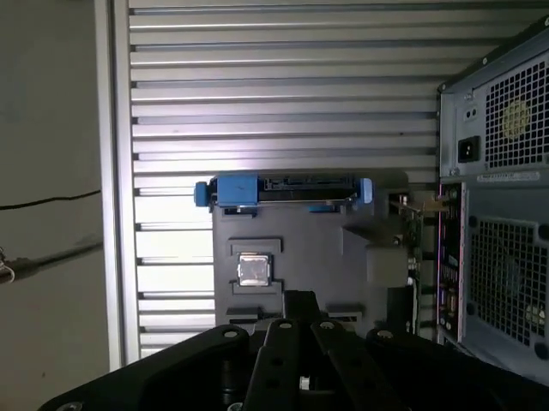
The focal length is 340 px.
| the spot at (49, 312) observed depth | 47.4 inches. |
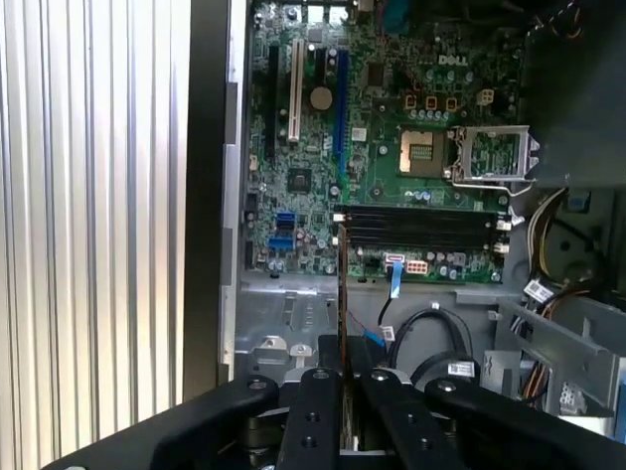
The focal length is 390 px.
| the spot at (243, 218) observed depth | 14.1 inches. |
